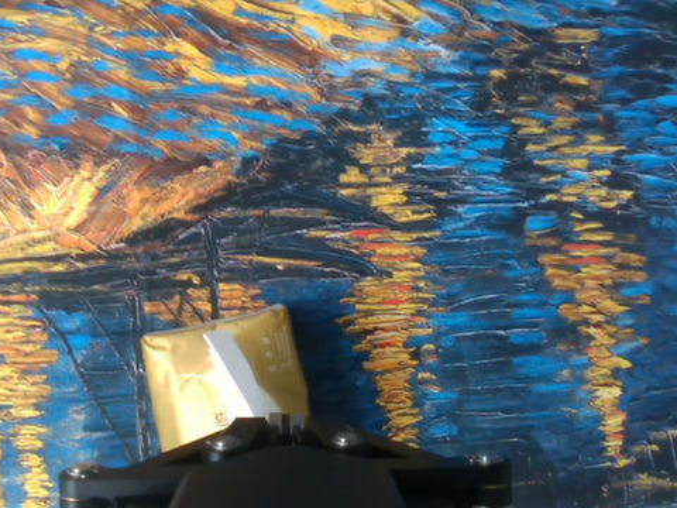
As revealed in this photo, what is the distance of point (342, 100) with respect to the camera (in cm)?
44.4

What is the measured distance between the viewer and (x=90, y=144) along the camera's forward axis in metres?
0.42

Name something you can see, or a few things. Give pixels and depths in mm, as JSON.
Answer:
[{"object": "pack", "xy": [188, 388], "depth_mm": 358}, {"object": "napkin", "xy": [241, 373], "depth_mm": 317}]

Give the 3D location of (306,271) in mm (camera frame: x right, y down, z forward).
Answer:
(-22, 12, 430)

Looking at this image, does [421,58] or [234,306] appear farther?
[421,58]

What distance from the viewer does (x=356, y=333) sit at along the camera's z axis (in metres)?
0.43

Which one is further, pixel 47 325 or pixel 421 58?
pixel 421 58

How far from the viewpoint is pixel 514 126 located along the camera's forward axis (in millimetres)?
454

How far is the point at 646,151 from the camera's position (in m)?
0.46

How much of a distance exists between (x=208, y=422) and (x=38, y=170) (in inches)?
8.21

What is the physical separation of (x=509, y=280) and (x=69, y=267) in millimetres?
296

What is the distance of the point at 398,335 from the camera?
1.417 ft

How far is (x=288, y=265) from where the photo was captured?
16.91 inches

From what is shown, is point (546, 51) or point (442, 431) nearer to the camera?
point (442, 431)

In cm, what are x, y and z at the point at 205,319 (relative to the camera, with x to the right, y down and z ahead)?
(-8.9, 4.4, 42.0)

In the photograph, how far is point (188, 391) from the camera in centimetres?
35.8

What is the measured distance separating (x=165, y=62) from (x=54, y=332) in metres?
0.20

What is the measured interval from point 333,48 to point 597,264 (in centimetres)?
23.5
